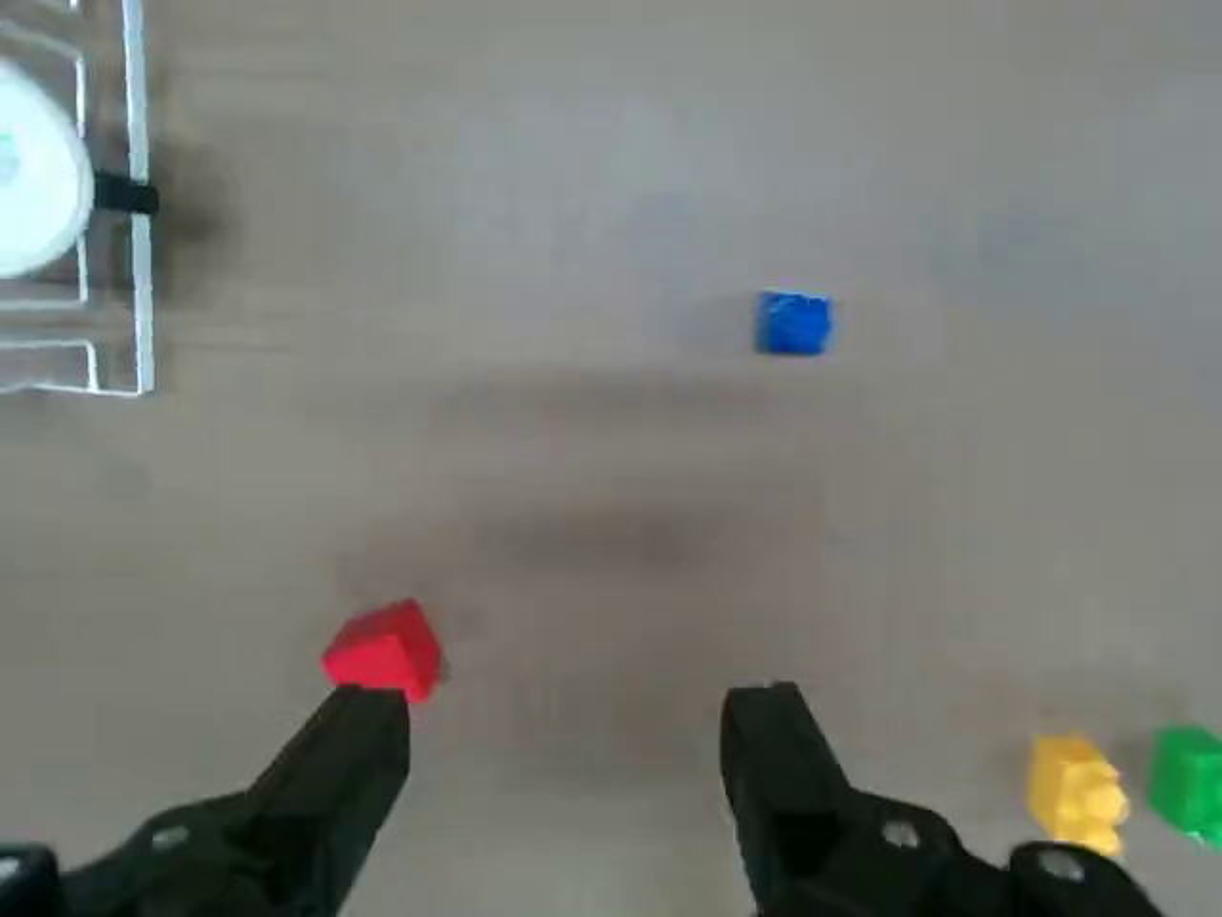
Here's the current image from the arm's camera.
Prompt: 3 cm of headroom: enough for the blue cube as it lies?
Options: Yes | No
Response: No

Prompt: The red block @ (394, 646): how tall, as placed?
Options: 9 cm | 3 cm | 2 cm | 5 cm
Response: 5 cm

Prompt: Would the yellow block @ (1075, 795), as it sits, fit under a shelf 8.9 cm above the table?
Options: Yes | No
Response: Yes

